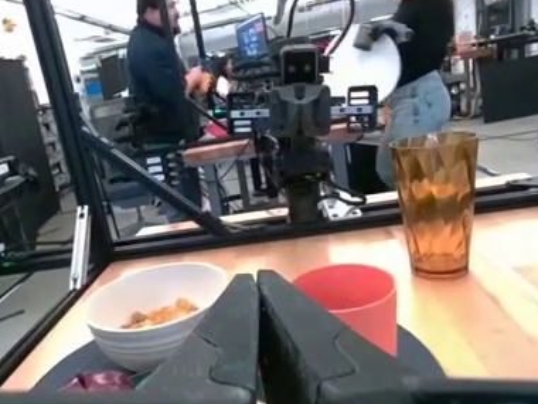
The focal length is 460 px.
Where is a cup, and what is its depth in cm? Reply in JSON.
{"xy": [435, 158], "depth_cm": 47.7}
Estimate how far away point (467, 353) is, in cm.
39.3
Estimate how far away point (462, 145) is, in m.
0.469
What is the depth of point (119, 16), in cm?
492.9
